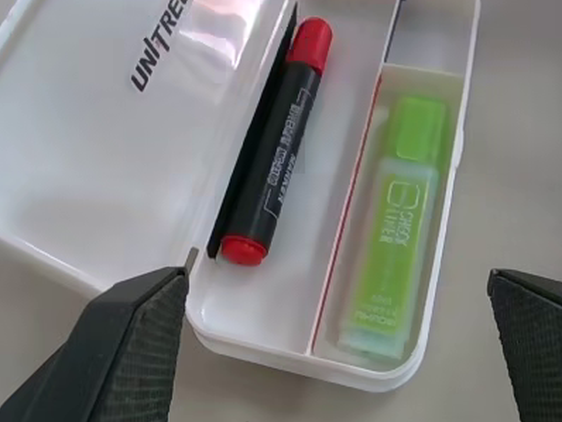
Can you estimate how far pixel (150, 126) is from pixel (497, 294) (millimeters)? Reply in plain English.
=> 143 mm or so.
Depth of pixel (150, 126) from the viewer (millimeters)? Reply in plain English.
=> Somewhere near 205 mm.
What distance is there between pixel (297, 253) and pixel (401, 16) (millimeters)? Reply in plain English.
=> The distance is about 134 mm.
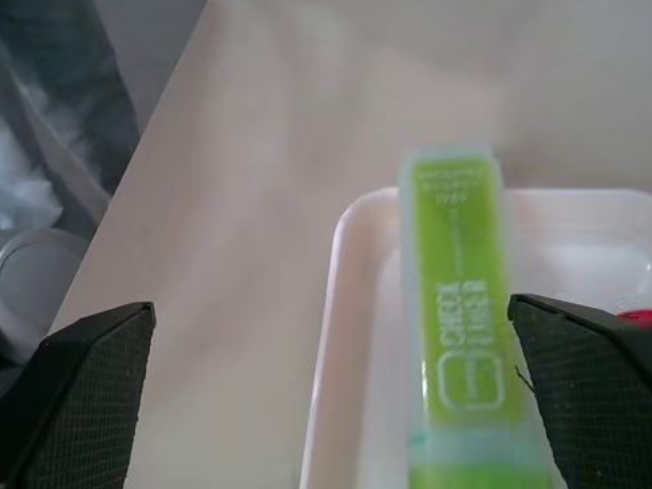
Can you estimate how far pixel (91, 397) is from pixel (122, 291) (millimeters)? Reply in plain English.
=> 114 mm or so.
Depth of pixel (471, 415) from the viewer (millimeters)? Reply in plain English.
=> Somewhere near 120 mm.
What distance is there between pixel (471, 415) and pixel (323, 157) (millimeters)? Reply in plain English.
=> The distance is about 104 mm.
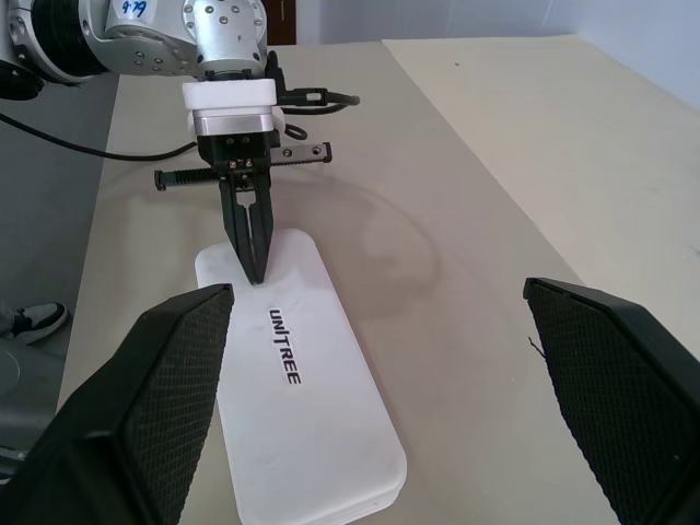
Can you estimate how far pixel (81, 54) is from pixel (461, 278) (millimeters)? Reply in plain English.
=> 313 mm or so.
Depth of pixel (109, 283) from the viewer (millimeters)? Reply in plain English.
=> Somewhere near 306 mm.
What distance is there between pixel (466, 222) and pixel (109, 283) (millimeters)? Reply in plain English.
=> The distance is about 289 mm.
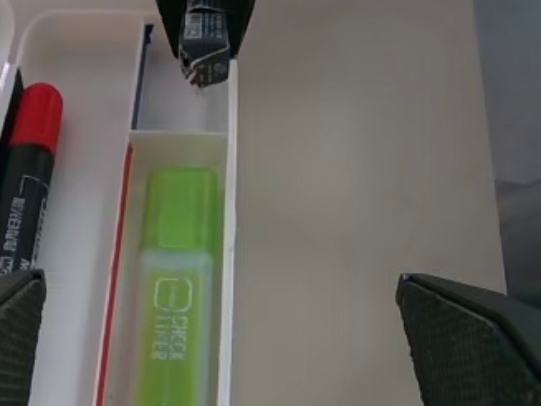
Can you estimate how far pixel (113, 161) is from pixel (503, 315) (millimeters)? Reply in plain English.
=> 184 mm or so.
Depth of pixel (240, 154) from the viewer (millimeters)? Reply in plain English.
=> Somewhere near 252 mm.
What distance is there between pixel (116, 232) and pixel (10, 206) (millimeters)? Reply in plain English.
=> The distance is about 37 mm.
